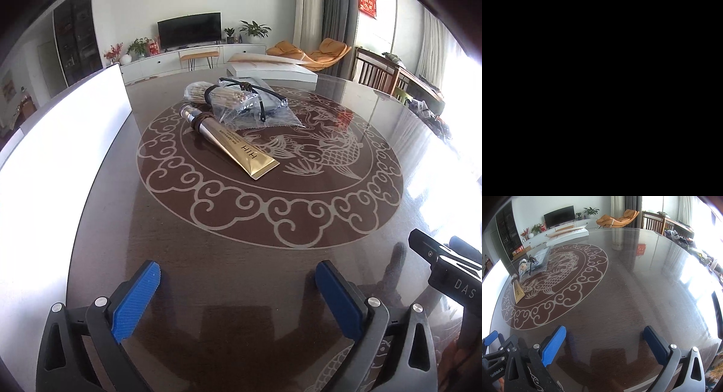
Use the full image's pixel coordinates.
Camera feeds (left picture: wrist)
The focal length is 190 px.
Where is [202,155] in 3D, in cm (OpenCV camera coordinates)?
(-3.3, -5.3, 17.7)

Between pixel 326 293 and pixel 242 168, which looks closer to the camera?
pixel 326 293

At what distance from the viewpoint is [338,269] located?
11.0cm

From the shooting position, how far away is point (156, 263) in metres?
0.104

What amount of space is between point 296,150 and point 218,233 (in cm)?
12.2

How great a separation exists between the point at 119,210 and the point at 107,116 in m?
0.154

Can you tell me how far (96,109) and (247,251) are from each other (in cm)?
24.0

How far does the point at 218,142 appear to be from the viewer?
0.570 feet

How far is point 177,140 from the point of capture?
19.5cm

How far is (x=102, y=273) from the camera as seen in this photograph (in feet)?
0.345

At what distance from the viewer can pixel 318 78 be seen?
0.376m

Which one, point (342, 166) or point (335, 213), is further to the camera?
point (342, 166)

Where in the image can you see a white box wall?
(60,168)

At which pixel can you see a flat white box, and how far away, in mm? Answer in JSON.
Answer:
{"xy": [271, 66], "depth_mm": 337}

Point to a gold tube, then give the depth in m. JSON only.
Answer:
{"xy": [234, 145], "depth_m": 0.168}

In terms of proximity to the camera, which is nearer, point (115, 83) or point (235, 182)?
point (235, 182)

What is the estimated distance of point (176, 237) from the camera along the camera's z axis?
0.417ft

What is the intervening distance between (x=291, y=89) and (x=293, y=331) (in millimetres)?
374

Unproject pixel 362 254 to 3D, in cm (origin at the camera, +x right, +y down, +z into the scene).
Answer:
(9.6, 3.5, 11.5)

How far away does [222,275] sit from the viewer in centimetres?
11.2

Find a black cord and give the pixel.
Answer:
(271, 92)

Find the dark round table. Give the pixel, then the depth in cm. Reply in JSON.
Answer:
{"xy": [241, 241], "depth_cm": 12.5}

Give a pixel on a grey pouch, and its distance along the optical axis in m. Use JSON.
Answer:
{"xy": [271, 111], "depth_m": 0.204}
